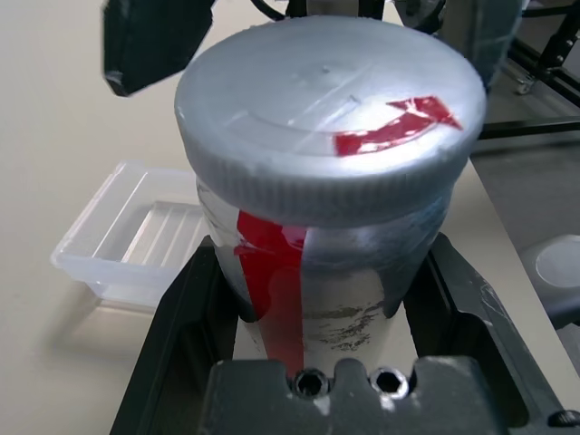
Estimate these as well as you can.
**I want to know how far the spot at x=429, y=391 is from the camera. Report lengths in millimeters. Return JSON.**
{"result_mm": 56}

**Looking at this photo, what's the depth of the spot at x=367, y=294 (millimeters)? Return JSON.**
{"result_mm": 75}

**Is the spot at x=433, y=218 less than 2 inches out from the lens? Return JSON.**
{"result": false}

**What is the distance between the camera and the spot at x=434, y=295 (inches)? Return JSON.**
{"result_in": 3.3}

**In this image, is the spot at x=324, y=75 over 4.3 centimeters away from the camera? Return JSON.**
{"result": true}

